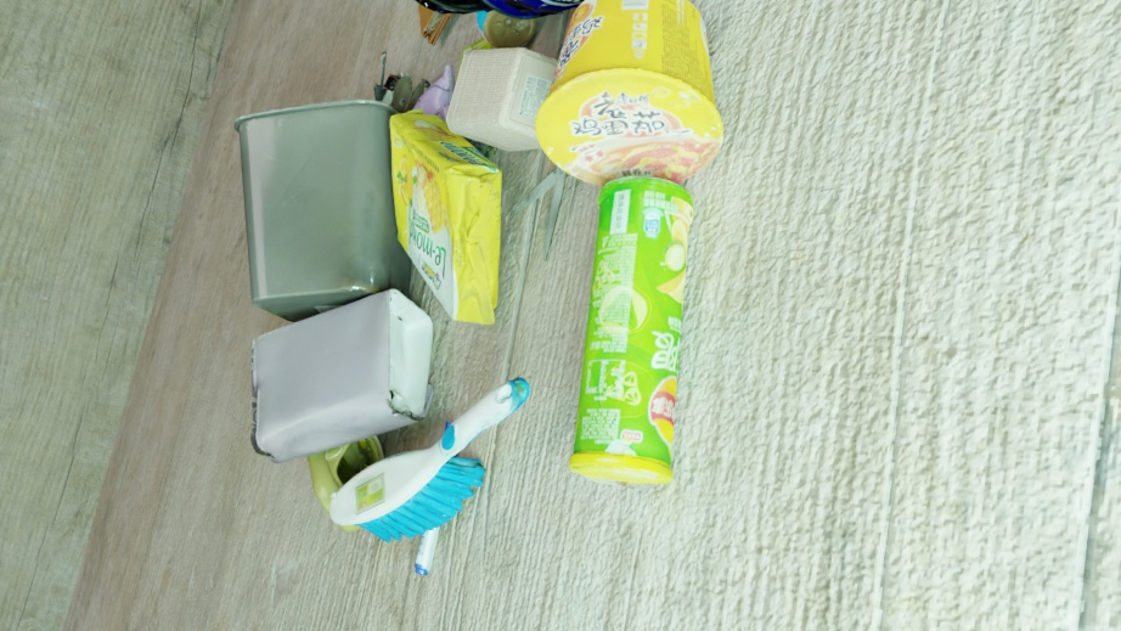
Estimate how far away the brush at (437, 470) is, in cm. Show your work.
Opposite edges: (329, 515), (529, 393)
Actual size across the view: about 20.9 cm
Size in the image = sqrt((529 - 329)^2 + (515 - 393)^2) = 234 px
Focal length: about 1120 px
Distance from the camera = focal length * actual size / size in the image = 1120 * 20.9 / 234 = 100.0 cm
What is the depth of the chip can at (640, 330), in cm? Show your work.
Opposite edges: (646, 176), (620, 482)
Actual size across the view: about 22.2 cm
Size in the image = sqrt((646 - 620)^2 + (482 - 176)^2) = 307 px
Distance from the camera = focal length * actual size / size in the image = 1120 * 22.2 / 307 = 81.0 cm
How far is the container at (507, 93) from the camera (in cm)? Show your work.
Opposite edges: (521, 47), (499, 149)
Actual size across the view: about 10.2 cm
Size in the image = sqrt((521 - 499)^2 + (149 - 47)^2) = 104 px
Distance from the camera = focal length * actual size / size in the image = 1120 * 10.2 / 104 = 109.8 cm
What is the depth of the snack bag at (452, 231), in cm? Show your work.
Opposite edges: (443, 118), (452, 319)
Actual size across the view: about 20.5 cm
Size in the image = sqrt((452 - 443)^2 + (319 - 118)^2) = 201 px
Distance from the camera = focal length * actual size / size in the image = 1120 * 20.5 / 201 = 114.2 cm
